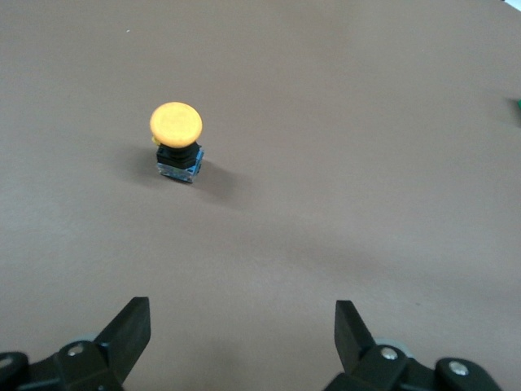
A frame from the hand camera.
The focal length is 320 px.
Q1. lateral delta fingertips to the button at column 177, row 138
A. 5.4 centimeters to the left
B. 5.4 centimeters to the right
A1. A. 5.4 centimeters to the left

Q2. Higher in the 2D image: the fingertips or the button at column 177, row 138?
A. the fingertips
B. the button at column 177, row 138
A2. B. the button at column 177, row 138

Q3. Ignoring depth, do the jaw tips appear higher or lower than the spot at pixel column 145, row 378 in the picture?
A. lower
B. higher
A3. B. higher

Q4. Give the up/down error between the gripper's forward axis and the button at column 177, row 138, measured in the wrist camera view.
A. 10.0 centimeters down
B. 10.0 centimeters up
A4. B. 10.0 centimeters up

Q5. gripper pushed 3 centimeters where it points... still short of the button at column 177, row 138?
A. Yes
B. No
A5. A. Yes

